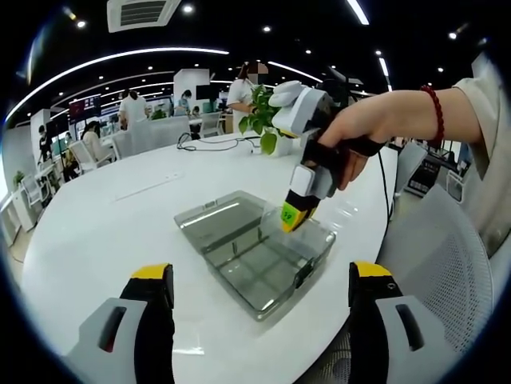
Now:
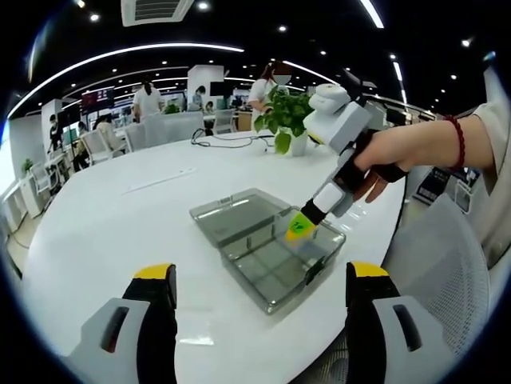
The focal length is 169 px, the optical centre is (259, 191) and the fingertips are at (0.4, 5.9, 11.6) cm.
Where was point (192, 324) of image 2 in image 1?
[182, 335]
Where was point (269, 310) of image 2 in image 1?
[259, 316]
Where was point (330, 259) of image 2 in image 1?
[320, 260]
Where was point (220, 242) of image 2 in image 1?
[205, 248]
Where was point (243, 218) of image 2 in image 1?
[229, 222]
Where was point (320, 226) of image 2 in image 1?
[309, 225]
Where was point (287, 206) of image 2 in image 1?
[272, 208]
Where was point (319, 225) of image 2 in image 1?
[308, 223]
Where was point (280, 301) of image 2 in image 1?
[270, 306]
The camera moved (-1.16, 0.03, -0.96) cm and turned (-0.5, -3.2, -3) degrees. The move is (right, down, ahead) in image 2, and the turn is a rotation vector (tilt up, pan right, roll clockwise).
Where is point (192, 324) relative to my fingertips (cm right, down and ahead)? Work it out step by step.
Match in image 1: (182, 335)
Lens distortion: too large to triangulate
Estimated depth ≈ 14.7 cm
Right of the camera ≈ -8.3 cm
Down from the camera ≈ 16.4 cm
From the fingertips = (right, down, depth) − fingertips = (-8.3, 16.4, 14.7) − (0.4, 5.9, 11.6) = (-8.7, 10.5, 3.1) cm
Between the fingers? no
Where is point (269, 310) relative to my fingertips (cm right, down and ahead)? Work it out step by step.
Match in image 1: (259, 316)
Lens distortion: too large to triangulate
Estimated depth ≈ 16.2 cm
Right of the camera ≈ 1.1 cm
Down from the camera ≈ 13.9 cm
From the fingertips = (right, down, depth) − fingertips = (1.1, 13.9, 16.2) − (0.4, 5.9, 11.6) = (0.7, 8.0, 4.6) cm
Between the fingers? no
